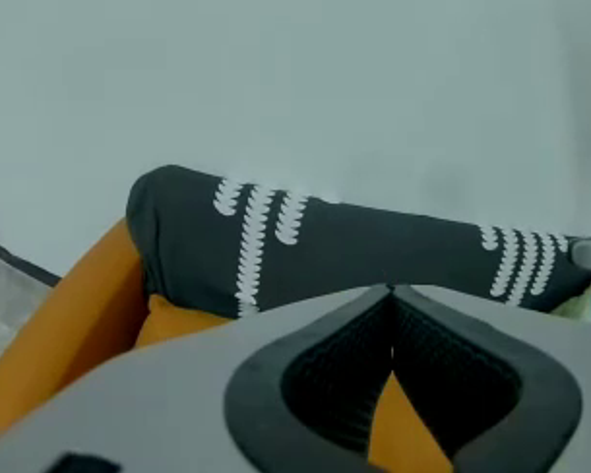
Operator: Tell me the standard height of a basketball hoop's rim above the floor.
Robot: A standard basketball rim is 10 feet (about 3.05 metres) above the floor.
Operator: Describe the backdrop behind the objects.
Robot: The backdrop is a plain, pale grey surface.
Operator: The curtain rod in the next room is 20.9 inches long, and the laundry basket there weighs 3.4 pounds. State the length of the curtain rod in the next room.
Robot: 20.9 inches
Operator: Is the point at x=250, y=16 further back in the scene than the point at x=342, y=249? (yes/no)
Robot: no
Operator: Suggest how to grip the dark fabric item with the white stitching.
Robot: Pinch it gently by its top edge.
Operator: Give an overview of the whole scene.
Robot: A dark fabric item with bands of white braided stitching lies across the view, with orange material beside and below it. A grey gripper part with a dark-rimmed opening fills the foreground, and a pale grey surface lies behind everything.
